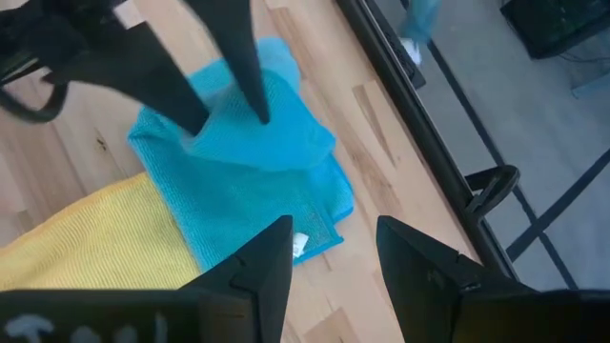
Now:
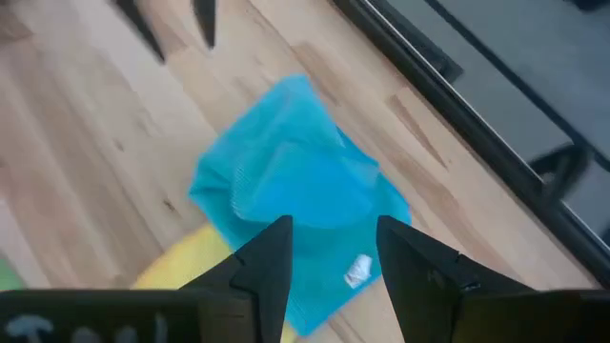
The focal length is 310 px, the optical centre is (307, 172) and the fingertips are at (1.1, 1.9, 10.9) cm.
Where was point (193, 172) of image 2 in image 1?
[135, 115]
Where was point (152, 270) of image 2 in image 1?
[70, 210]
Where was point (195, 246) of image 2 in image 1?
[126, 192]
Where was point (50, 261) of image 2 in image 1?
out of view
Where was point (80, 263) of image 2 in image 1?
out of view
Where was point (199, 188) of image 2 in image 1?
[140, 132]
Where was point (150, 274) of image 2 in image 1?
[67, 215]
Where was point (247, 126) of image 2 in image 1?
[208, 77]
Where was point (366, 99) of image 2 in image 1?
[334, 80]
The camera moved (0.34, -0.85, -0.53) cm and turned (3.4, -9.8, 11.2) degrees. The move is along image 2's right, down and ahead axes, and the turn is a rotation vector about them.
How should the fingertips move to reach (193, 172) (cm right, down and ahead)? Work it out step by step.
Same point in image 1: (135, 115)
Lens distortion: small
Corrected for the turn = (135, 115) rotated by (-3.4, 9.8, -11.2) degrees = (194, 164)
Disparity in y = 164 - 172 = -8 px, too small to triangulate
Estimated depth ≈ 28.6 cm
Right of the camera = (x - centre x) · depth / focal length = (193 - 307) · 28.6 / 310 = -10.5 cm
Down from the camera = (y - centre y) · depth / focal length = (172 - 172) · 28.6 / 310 = 0.0 cm
Offset = (right, down, depth) - fingertips = (-10.5, 0.0, 28.6) - (1.1, 1.9, 10.9) = (-11.6, -1.9, 17.7) cm
Between the fingers? no
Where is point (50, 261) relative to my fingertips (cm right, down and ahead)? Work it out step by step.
Same point in image 1: out of view, so can't triangulate
Estimated depth ≈ 24.1 cm
Right of the camera ≈ -20.2 cm
Down from the camera ≈ 7.0 cm
Offset = (right, down, depth) - fingertips = (-20.2, 7.0, 24.1) - (1.1, 1.9, 10.9) = (-21.3, 5.1, 13.2) cm
Between the fingers? no
